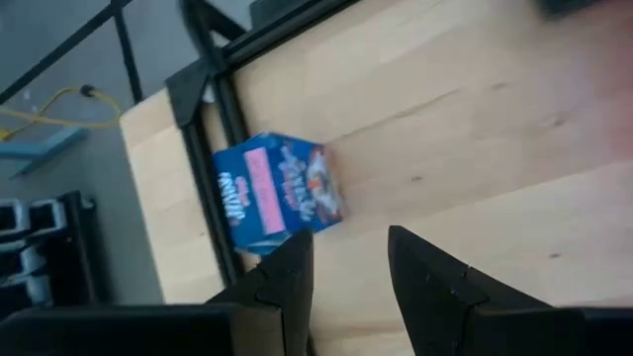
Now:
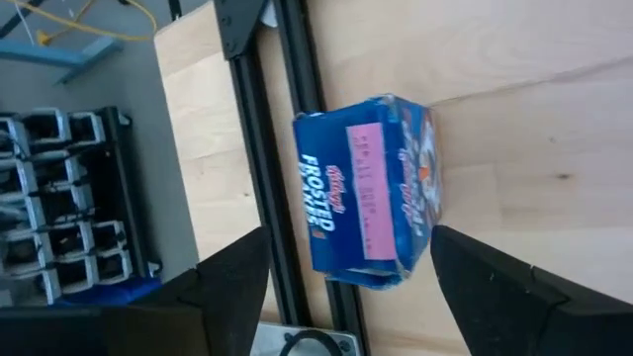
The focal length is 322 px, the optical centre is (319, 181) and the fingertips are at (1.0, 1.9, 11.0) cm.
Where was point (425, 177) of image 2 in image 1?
[316, 186]
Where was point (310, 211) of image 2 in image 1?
[229, 208]
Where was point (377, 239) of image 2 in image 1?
[271, 220]
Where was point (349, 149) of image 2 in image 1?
[247, 166]
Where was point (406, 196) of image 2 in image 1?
[288, 190]
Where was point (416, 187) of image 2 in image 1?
[304, 190]
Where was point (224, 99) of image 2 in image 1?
[179, 161]
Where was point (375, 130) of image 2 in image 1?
[261, 152]
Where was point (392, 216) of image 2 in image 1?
[279, 203]
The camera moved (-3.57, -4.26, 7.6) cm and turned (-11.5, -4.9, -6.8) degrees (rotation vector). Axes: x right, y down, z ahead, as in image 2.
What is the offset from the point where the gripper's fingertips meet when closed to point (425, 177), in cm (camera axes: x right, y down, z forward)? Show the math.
In image 1: (316, 186)
Lens distortion: small
Corrected for the turn = (316, 186) rotated by (11.5, 4.9, 6.8) degrees = (347, 122)
Disparity in x = 347 − 425 = -78 px
Pixels from centre = 347 − 319 = 28 px
Depth = (focal length × move right − pixels from centre × move ahead) / disparity = (322 × (-3.57) − 28 × 7.6) / (-78) = (-1149.54 − 212.8) / (-78) = -1362.34 / (-78) = 17.5 cm
Right of the camera = (x − centre x) × depth / focal length = (425 − 319) × 17.5 / 322 = 5.8 cm
Down from the camera = (y − centre y) × depth / focal length = (177 − 181) × 17.5 / 322 = -0.2 cm
From the fingertips = (right, down, depth) − fingertips = (5.8, -0.2, 17.5) − (1.0, 1.9, 11.0) = (4.8, -2.1, 6.5) cm
Between the fingers? no
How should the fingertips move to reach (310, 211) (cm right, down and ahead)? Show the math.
In image 1: (229, 208)
Lens distortion: small
Corrected for the turn = (229, 208) rotated by (11.5, 4.9, 6.8) degrees = (259, 134)
Disparity in y = 134 − 211 = -77 px
Pixels from centre = 134 − 181 = -47 px
Depth = (focal length × move down − pixels from centre × move ahead) / disparity = (322 × (-4.26) − (-47) × 7.6) / (-77) = (-1371.72 − (-357.2)) / (-77) = -1014.52 / (-77) = 13.2 cm
Right of the camera = (x − centre x) × depth / focal length = (310 − 319) × 13.2 / 322 = -0.4 cm
Down from the camera = (y − centre y) × depth / focal length = (211 − 181) × 13.2 / 322 = 1.2 cm
From the fingertips = (right, down, depth) − fingertips = (-0.4, 1.2, 13.2) − (1.0, 1.9, 11.0) = (-1.4, -0.7, 2.2) cm
Between the fingers? no
